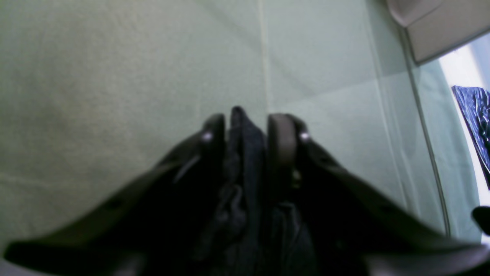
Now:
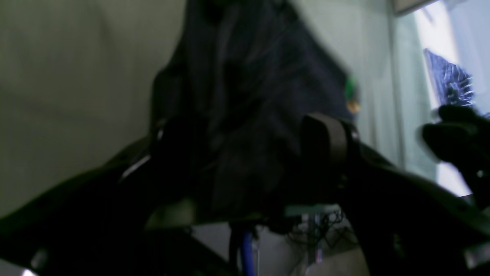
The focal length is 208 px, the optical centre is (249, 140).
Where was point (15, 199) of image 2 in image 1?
out of view
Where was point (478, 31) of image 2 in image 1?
out of view
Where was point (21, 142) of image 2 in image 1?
out of view
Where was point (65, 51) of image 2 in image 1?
out of view
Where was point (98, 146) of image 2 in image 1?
out of view
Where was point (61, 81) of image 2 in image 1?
out of view
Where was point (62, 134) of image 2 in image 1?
out of view
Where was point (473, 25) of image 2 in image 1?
out of view
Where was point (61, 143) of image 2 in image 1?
out of view
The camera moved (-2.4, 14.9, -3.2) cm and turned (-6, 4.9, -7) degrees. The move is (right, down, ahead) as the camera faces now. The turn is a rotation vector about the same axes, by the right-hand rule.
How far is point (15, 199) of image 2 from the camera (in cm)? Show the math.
Match in image 1: out of view, so can't triangulate
Estimated depth ≈ 10.7 cm
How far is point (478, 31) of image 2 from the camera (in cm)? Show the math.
Match in image 1: out of view, so can't triangulate
Estimated depth ≈ 102.3 cm
